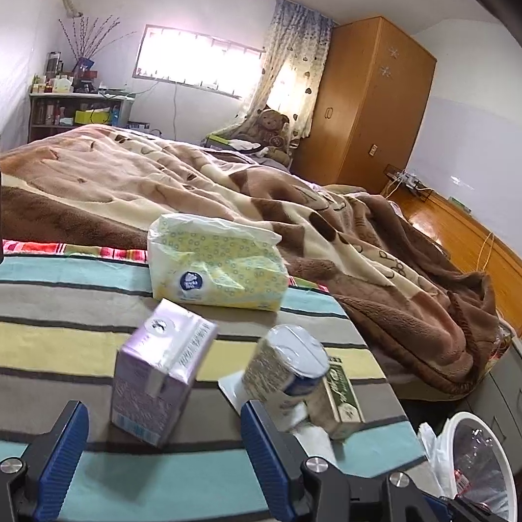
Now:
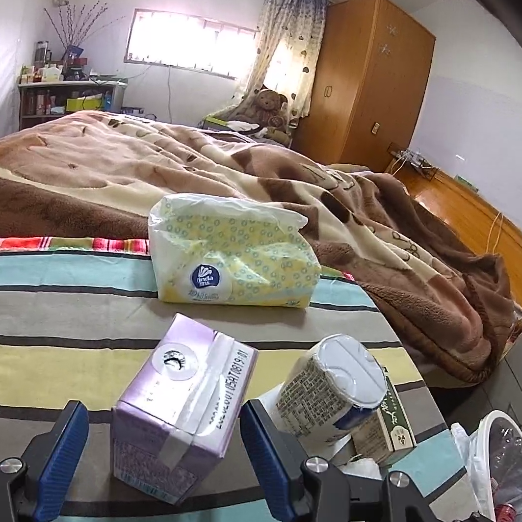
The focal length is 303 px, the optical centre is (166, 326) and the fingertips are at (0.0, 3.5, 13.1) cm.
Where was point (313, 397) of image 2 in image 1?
[267, 371]
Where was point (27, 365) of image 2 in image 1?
[46, 341]
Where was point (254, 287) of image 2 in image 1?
[230, 291]
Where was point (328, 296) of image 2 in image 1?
[300, 303]
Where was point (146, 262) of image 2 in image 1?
[144, 269]
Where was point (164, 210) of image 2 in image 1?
[161, 226]
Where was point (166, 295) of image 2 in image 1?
[158, 294]
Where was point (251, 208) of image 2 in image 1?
[232, 227]
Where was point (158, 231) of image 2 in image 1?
[155, 243]
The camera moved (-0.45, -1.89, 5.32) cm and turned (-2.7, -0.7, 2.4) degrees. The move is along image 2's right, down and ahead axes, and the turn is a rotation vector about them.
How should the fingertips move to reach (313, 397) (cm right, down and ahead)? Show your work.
Same point in image 1: (267, 371)
Lens distortion: too large to triangulate
Depth: about 13.7 cm
Right of the camera: about 7.4 cm
Down from the camera: about 3.6 cm
Offset = (right, down, depth) - fingertips = (7.4, 3.6, 13.7) - (0.0, 3.5, 13.1) = (7.4, 0.1, 0.6) cm
Between the fingers? no
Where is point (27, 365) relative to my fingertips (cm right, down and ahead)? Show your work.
Same point in image 1: (46, 341)
Lens distortion: too large to triangulate
Depth: about 16.8 cm
Right of the camera: about -8.4 cm
Down from the camera: about 2.4 cm
Offset = (right, down, depth) - fingertips = (-8.4, 2.4, 16.8) - (0.0, 3.5, 13.1) = (-8.4, -1.1, 3.7) cm
Between the fingers? no
